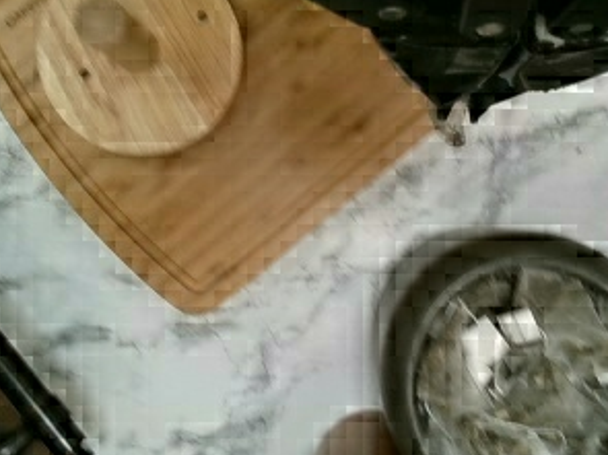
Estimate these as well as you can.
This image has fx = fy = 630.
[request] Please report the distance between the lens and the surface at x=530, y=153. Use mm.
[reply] It's roughly 471 millimetres from the lens.
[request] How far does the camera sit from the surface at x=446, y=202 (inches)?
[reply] Estimated at 18.8 inches.
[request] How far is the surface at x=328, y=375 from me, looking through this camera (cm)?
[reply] 48.7 centimetres or so.
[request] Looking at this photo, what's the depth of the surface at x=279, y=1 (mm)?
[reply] Maybe 465 millimetres.
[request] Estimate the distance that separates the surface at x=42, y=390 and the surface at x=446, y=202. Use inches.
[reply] I get 12.0 inches.
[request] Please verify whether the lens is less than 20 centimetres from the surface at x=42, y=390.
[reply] no
